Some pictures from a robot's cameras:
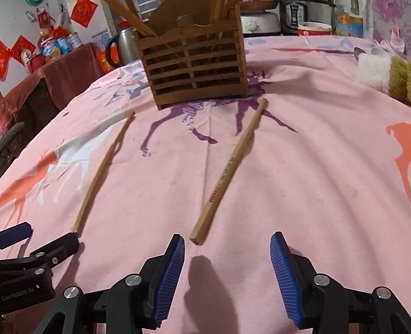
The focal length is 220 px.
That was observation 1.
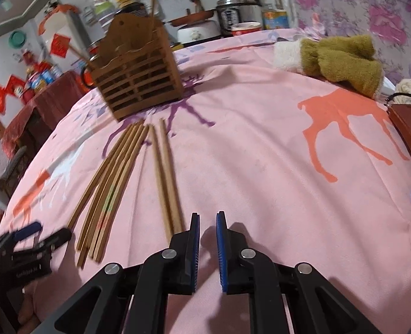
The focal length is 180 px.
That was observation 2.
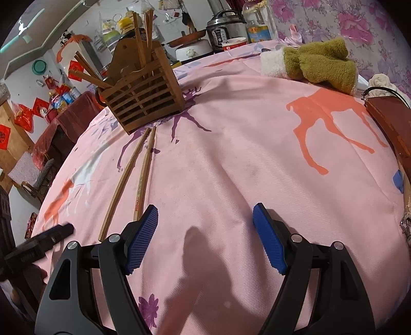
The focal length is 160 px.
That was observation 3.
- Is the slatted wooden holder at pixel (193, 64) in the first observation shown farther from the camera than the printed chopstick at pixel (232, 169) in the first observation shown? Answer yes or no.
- Yes.
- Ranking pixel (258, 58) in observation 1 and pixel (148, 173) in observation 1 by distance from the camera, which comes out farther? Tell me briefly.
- Farther: pixel (258, 58) in observation 1
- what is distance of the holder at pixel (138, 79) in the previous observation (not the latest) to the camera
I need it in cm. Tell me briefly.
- 27.0 cm, roughly.
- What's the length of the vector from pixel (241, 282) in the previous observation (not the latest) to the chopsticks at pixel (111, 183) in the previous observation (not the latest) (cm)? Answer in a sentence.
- I'd say 18.7 cm.
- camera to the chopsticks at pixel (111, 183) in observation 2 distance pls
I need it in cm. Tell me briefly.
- Close to 19.8 cm.
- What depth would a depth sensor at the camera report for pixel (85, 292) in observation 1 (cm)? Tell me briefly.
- Around 12.4 cm.
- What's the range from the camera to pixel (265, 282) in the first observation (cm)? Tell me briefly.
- Close to 10.5 cm.
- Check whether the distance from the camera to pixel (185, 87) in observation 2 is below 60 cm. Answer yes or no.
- Yes.
